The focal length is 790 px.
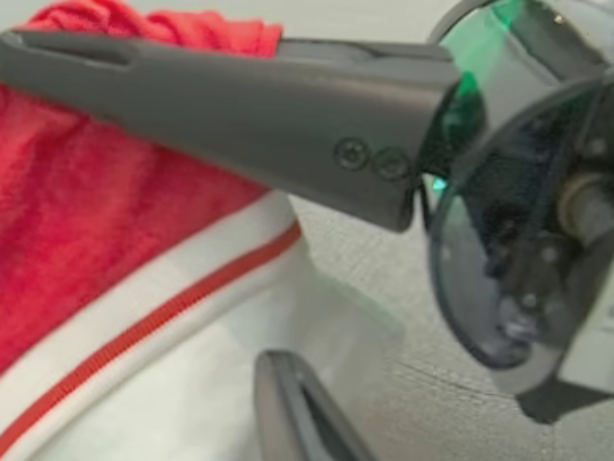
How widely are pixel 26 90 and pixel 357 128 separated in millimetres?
60

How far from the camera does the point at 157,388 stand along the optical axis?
0.471 feet

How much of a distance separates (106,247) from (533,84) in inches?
2.90

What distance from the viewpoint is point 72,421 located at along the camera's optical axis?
0.140 meters

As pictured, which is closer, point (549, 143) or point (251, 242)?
point (549, 143)

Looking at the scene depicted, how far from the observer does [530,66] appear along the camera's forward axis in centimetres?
13.8

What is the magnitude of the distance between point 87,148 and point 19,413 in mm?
52

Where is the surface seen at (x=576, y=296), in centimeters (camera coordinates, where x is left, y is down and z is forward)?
(-3.7, 1.0, 12.6)

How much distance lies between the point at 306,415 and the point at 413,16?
2.482ft

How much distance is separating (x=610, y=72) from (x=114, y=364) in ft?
0.289

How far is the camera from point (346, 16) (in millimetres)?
791

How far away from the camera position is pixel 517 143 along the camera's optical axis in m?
0.129

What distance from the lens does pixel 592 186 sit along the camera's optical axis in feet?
0.414

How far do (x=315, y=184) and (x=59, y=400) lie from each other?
0.196 ft

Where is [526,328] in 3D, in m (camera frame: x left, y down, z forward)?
(-0.032, 0.015, 0.131)

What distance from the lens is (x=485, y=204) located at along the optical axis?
0.132 m

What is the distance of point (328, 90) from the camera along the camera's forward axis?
136mm

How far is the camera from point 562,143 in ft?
0.417

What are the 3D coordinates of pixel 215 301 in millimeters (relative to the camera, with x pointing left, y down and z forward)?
(16, 13, 145)
